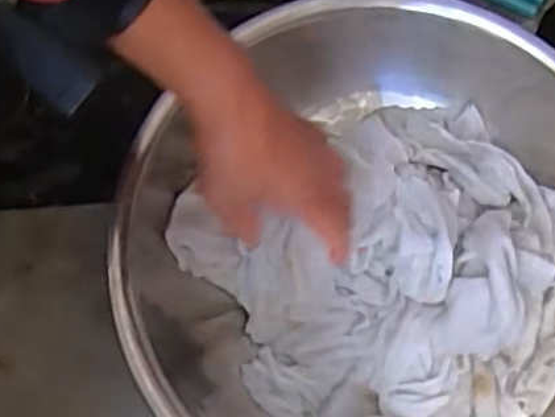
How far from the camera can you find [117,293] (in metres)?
0.54

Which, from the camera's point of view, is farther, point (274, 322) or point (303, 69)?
point (303, 69)

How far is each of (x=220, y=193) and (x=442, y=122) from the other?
284 mm

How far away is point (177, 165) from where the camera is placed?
63.7 centimetres

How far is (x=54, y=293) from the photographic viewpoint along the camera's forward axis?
653 millimetres

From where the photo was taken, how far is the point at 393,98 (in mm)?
660

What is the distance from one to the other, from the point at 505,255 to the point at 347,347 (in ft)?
0.46

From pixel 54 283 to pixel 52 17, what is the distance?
33.1 centimetres

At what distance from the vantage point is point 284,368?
0.62m

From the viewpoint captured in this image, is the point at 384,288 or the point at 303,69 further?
the point at 303,69

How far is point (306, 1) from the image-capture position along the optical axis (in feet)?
2.00

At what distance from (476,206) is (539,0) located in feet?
0.62

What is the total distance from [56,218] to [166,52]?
31.6cm

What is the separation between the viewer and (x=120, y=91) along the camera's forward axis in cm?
67.3

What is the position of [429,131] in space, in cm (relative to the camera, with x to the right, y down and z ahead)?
(13.2, -6.7, 65.6)

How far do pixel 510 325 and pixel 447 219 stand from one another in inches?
3.62

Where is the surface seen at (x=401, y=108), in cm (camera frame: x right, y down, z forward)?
(11.2, -9.0, 67.8)

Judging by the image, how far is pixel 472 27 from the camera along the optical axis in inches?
23.53

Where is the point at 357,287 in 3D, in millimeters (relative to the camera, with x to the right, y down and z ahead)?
(63, 59, 598)

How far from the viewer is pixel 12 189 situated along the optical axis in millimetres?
670
